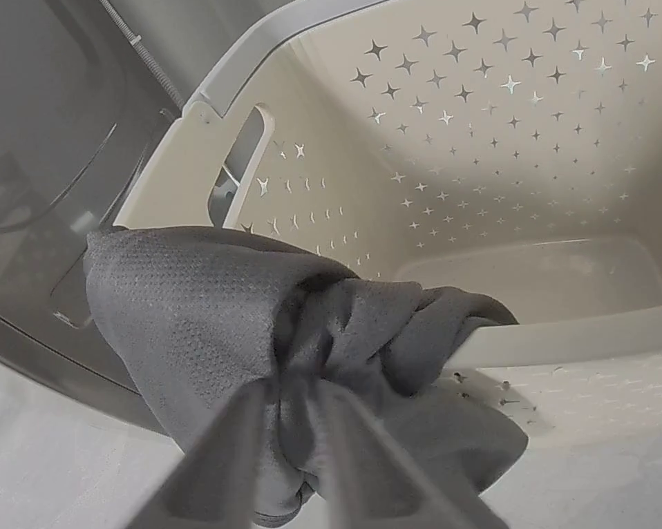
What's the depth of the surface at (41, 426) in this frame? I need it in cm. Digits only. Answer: 56.5
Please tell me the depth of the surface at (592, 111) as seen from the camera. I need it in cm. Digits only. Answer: 25.7
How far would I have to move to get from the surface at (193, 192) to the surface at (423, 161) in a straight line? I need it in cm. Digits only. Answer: 23.6
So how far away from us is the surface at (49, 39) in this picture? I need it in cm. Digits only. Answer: 24.3
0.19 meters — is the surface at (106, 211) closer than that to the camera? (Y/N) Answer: N
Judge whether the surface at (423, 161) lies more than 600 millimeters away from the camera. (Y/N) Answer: N
